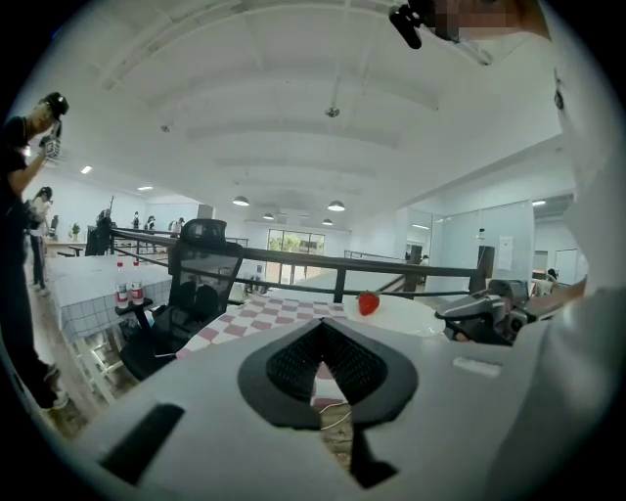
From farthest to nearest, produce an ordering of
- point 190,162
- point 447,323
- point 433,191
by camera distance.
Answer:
1. point 190,162
2. point 433,191
3. point 447,323

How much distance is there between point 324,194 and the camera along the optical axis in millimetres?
5513

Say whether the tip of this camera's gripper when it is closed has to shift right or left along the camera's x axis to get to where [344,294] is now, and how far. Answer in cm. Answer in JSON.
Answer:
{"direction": "right", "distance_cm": 18.7}

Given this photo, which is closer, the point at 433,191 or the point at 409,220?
the point at 433,191

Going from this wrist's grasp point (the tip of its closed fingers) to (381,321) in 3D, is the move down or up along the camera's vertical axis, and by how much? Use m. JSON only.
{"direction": "down", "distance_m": 0.040}

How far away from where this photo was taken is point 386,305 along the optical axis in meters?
0.221

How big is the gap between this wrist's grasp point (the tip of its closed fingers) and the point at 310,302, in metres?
0.836

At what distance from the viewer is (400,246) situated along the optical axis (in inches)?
138.77

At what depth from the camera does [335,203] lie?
14.001ft

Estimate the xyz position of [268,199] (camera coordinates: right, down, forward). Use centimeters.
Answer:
(-191.7, -198.1, 547.0)

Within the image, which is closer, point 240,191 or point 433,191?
point 433,191

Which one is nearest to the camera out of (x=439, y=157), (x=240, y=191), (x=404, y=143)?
(x=439, y=157)

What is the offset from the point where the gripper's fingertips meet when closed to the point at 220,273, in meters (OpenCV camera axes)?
(-0.600, 0.093, 0.695)

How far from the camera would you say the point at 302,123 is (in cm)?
270.7

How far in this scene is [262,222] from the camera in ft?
19.489

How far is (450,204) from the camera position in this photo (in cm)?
308.5

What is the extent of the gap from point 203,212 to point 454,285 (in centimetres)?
852.7

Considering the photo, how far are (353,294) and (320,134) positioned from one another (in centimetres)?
362.6

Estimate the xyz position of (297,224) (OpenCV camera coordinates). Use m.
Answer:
(-0.798, -1.021, 5.924)

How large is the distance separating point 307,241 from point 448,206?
488.9cm

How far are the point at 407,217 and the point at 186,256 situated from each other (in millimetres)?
4308

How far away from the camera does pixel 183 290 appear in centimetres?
74.2

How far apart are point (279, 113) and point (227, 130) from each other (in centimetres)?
143.9

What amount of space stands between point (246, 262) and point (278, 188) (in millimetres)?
3974

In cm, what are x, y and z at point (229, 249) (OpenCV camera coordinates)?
(-54.4, -0.4, 83.6)

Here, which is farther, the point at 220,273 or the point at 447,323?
the point at 220,273

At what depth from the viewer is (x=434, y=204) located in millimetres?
3303
